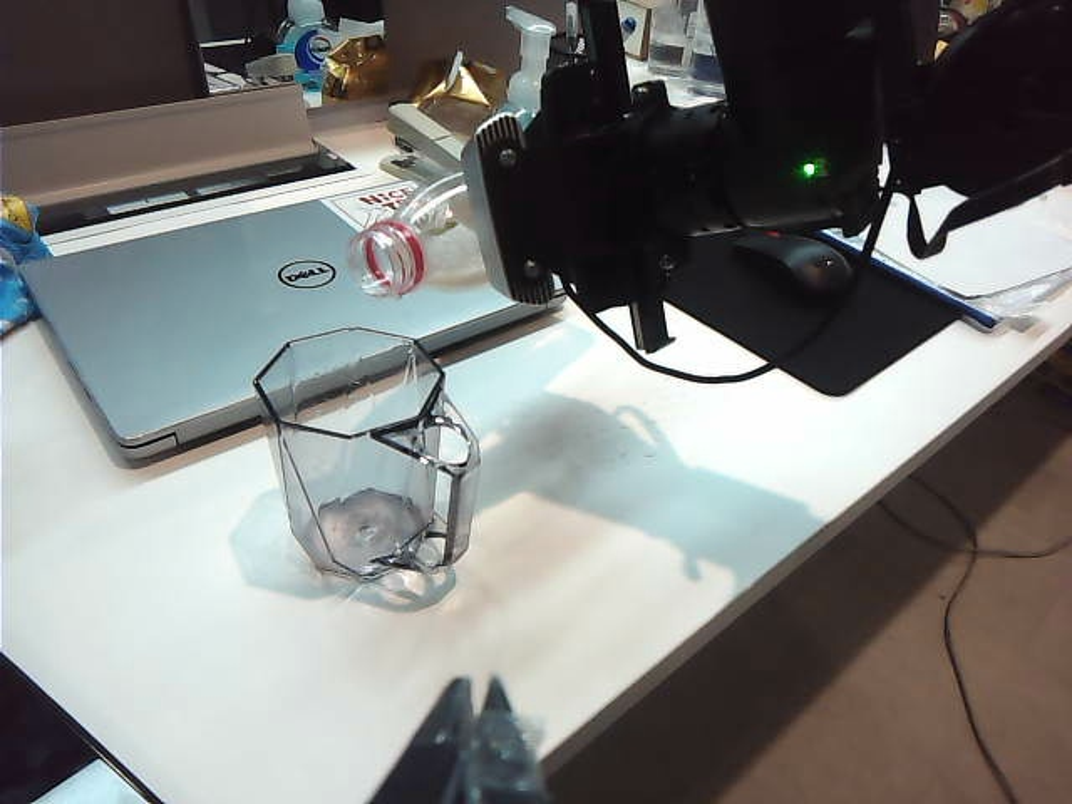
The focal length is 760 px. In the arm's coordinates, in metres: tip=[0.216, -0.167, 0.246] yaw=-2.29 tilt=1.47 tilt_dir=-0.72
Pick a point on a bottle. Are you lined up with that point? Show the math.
Bottle: pixel (411, 252)
Where the gripper would land if it went straight down: below the image
Error right in the image ≈ -0.053 m
Error up in the image ≈ 0.261 m
Image right, in the arm's axes = (cos(yaw), sin(yaw)) = (cos(-2.29), sin(-2.29)) = (-0.659, -0.752)
Image up, in the arm's axes = (-sin(yaw), cos(yaw)) = (0.752, -0.659)
Move = error right · image right + error up · image up = -0.053 · (-0.659, -0.752) + 0.261 · (0.752, -0.659) = (0.231, -0.132) m
New position = tip + move = (0.216, -0.167) + (0.231, -0.132) = (0.447, -0.299) m
Length of the move = √(0.231² + (-0.132)²) = 0.266 m
Lined up (within 0.02 m)? 0.266 ≥ 0.02, so no
